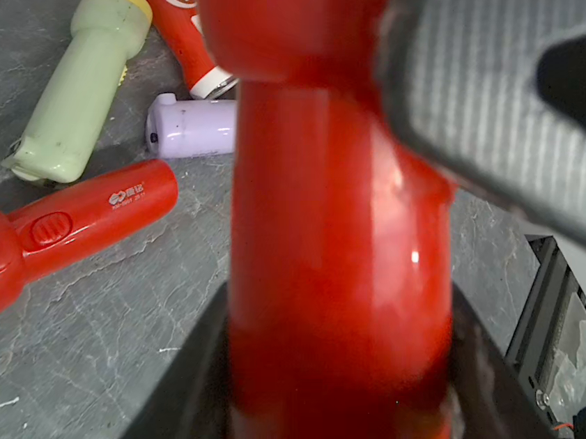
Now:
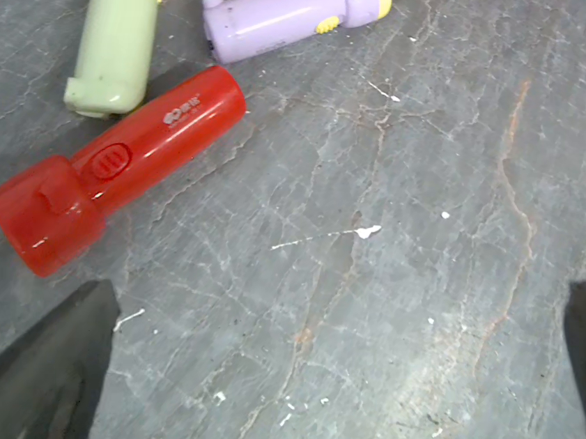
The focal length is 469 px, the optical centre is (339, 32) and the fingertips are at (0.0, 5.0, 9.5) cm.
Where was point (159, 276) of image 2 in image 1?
[44, 363]
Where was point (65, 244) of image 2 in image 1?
out of view
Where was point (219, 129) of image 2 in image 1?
[148, 220]
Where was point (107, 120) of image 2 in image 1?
[41, 185]
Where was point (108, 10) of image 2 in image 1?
[78, 82]
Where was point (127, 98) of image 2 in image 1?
[72, 169]
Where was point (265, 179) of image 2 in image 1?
[166, 278]
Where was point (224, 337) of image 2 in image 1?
out of view
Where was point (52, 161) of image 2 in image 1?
out of view
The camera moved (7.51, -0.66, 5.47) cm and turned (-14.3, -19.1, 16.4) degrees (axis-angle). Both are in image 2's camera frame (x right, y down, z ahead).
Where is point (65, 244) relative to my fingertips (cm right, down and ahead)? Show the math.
Same point in image 1: out of view, so can't triangulate
Estimated depth ≈ 20.9 cm
Right of the camera ≈ -12.2 cm
Down from the camera ≈ 8.8 cm
From the fingertips = (right, down, depth) - fingertips = (-12.2, 8.8, 20.9) - (0.0, 5.0, 9.5) = (-12.2, 3.8, 11.4) cm
Between the fingers? no
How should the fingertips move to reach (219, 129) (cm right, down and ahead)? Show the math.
Same point in image 1: (148, 220)
Lens distortion: small
Without the rotation = (148, 220) rotated by (14.3, 19.1, -16.4) degrees = (356, 107)
Disparity in x = 356 - 219 = 137 px
Pixels from centre = 356 - 339 = 17 px
Depth = (focal length * move right - pixels from centre * move ahead) / disparity = (469 * 7.51 - 17 * 5.47) / 137 = (3522.19 - 92.99) / 137 = 3429.2 / 137 = 25.0 cm
Right of the camera ≈ -6.4 cm
Down from the camera ≈ 4.8 cm
From the fingertips = (right, down, depth) - fingertips = (-6.4, 4.8, 25.0) - (0.0, 5.0, 9.5) = (-6.4, -0.2, 15.5) cm
Between the fingers? no
